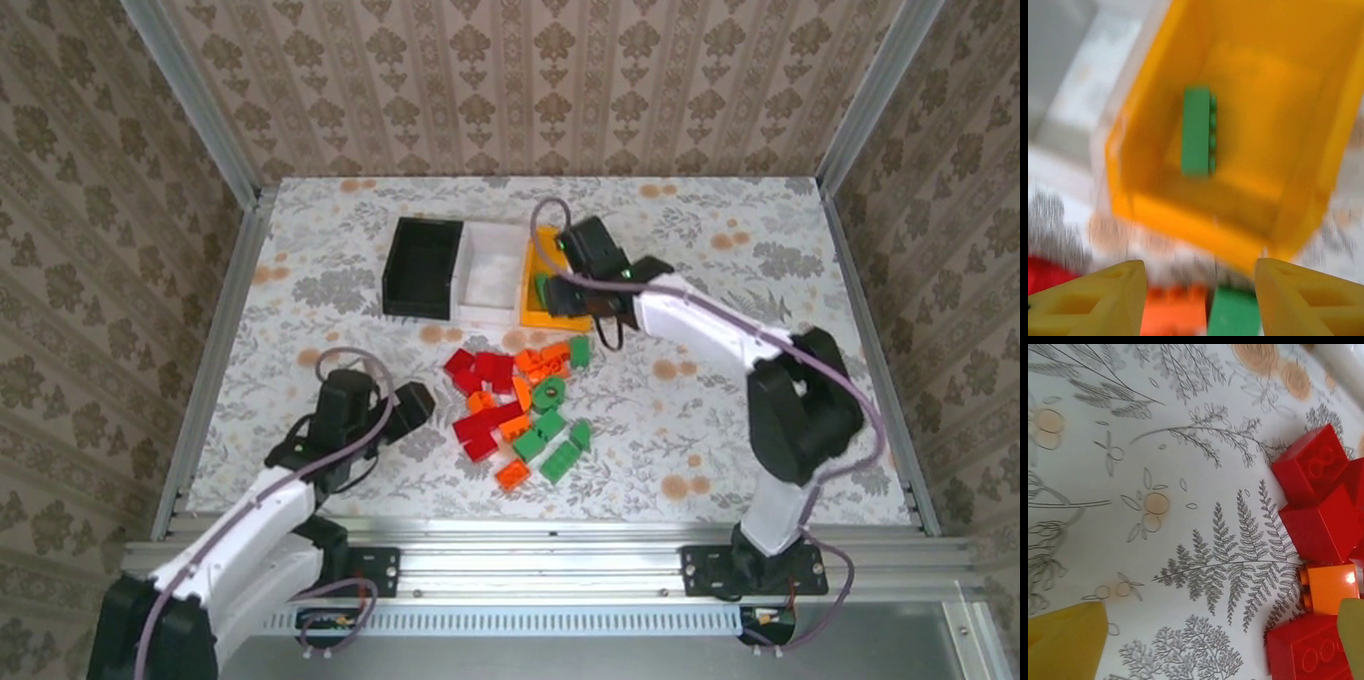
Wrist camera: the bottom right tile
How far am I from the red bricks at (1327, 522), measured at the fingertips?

9.4 centimetres

